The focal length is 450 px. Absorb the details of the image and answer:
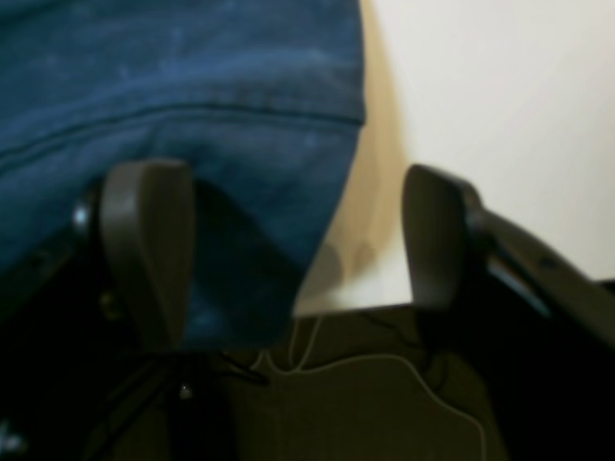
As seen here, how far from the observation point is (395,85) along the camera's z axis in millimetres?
140

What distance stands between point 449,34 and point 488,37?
0.042ft

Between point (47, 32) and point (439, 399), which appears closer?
point (47, 32)

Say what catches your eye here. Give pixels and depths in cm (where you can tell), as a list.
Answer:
- t-shirt (21,100): 13.0 cm
- white cable (379,356)

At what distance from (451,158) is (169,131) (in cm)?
8.5

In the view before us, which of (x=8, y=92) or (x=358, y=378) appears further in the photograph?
(x=358, y=378)

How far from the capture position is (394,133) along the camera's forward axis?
0.458ft

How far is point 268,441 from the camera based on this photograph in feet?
2.659

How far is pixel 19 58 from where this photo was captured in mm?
131

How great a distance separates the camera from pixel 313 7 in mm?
139

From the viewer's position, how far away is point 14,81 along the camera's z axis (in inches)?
5.13

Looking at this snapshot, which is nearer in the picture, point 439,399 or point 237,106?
point 237,106

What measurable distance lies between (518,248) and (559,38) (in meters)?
0.105

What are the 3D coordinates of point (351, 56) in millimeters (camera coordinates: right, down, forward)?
(13, -52, 134)

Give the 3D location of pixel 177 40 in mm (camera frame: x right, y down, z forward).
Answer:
(-40, -58, 134)

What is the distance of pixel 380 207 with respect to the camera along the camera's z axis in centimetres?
13.8

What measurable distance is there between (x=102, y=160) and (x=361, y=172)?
75 millimetres

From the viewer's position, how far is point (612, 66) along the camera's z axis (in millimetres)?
146
